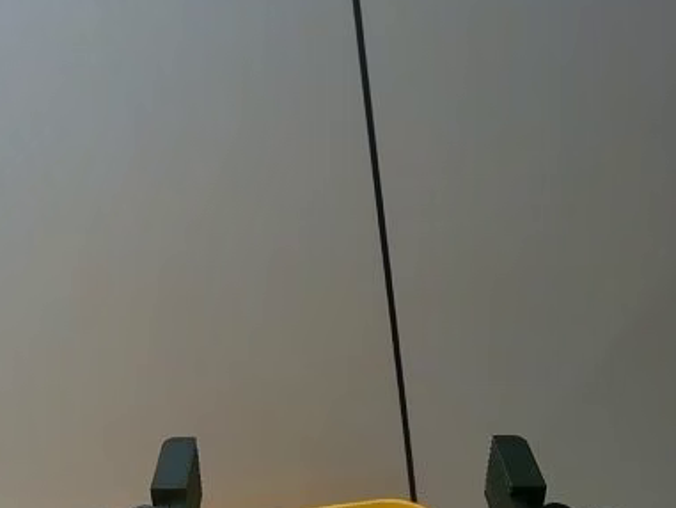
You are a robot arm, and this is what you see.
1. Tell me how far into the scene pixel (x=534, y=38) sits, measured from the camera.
404 mm
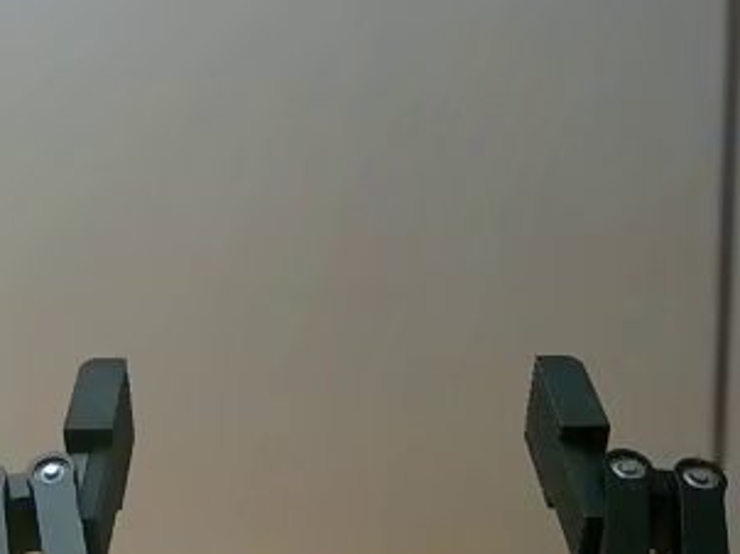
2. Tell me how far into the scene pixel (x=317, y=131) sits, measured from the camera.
408 mm
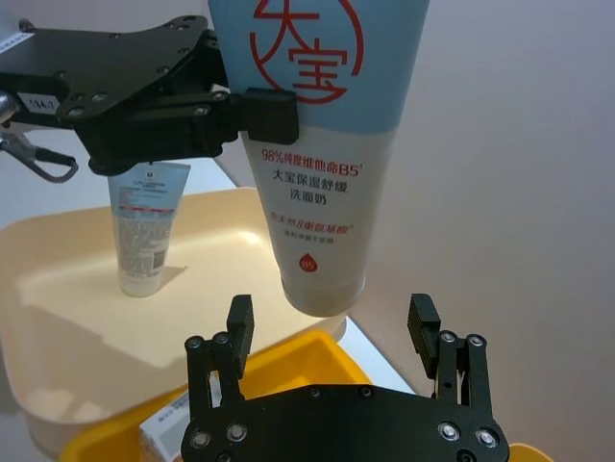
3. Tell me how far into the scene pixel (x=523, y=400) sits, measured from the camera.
360 mm
